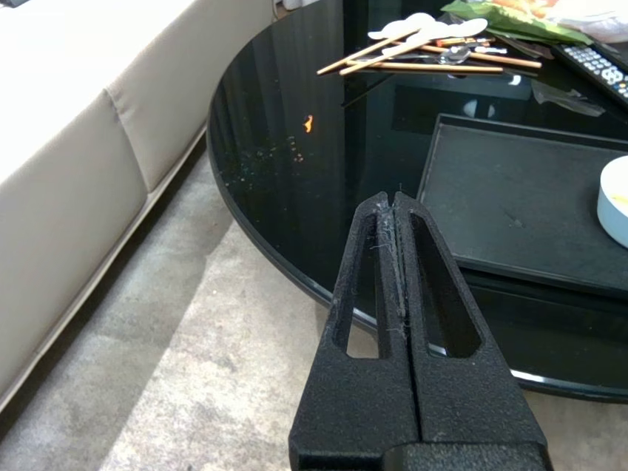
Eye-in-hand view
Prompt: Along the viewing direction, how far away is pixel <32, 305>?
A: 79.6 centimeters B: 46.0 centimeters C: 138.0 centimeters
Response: A: 79.6 centimeters

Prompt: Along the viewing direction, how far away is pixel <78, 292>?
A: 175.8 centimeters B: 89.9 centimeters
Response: B: 89.9 centimeters

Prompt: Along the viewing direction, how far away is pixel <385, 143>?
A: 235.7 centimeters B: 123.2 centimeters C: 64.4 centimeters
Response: C: 64.4 centimeters

